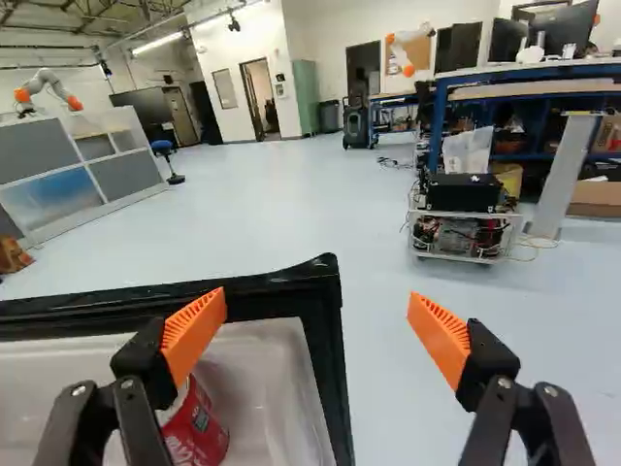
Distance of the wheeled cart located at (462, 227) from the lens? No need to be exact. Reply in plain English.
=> 1.3 meters.
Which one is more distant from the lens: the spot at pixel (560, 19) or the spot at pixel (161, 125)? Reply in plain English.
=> I'd go with the spot at pixel (161, 125).
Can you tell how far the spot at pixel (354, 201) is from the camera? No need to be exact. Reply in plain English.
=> The camera is 2.4 meters from the spot at pixel (354, 201).
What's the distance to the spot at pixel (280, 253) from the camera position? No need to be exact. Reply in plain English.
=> It's about 1.7 meters away.
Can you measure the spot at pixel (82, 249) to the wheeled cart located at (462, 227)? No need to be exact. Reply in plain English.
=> Around 3.3 meters.
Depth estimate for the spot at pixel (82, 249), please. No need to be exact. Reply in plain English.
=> The camera is 2.2 meters from the spot at pixel (82, 249).
